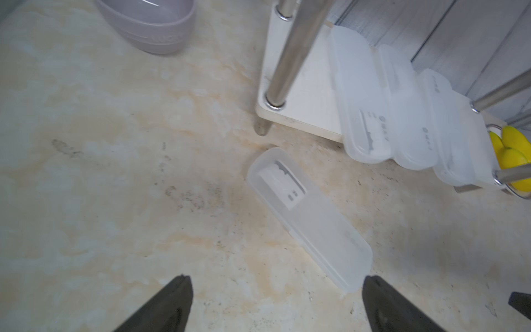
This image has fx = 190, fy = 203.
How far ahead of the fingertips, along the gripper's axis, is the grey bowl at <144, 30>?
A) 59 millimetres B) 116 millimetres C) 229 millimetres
C

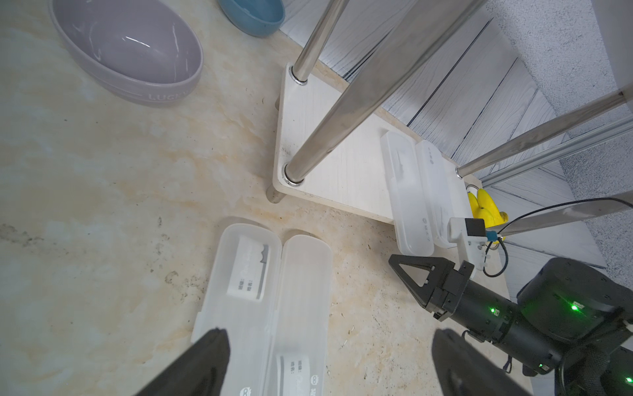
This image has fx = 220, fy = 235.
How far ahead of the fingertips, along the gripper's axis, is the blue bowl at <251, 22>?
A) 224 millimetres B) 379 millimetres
B

